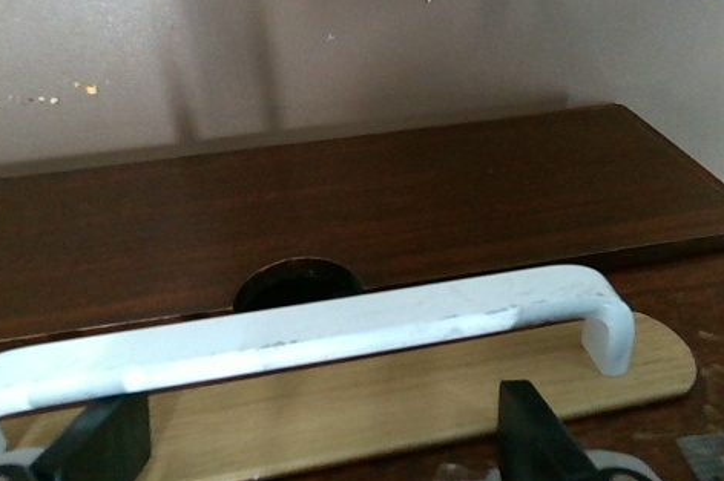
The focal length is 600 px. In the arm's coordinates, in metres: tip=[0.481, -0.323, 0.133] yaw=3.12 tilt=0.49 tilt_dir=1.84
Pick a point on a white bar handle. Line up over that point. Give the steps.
White bar handle: at (198, 351)
Where the gripper would land: (294, 145)
Error right in the image ≈ -0.027 m
Error up in the image ≈ 0.037 m (measured parallel to the ground, though from here the point appears below the landing spot)
Image right, in the arm's axes = (cos(yaw), sin(yaw)) = (cos(3.12), sin(3.12)) = (-1.000, 0.022)
Image up, in the arm's axes = (-sin(yaw), cos(yaw)) = (-0.022, -1.000)
Move = error right × image right + error up × image up = -0.027 × (-1.000, 0.022) + 0.037 × (-0.022, -1.000) = (0.026, -0.038) m
Goal = tip + move = (0.481, -0.323) + (0.026, -0.038) = (0.507, -0.361) m
Length of the move = √(0.026² + (-0.038)²) = 0.046 m
Already lined up (within 0.02 m)? 0.046 ≥ 0.02, so no
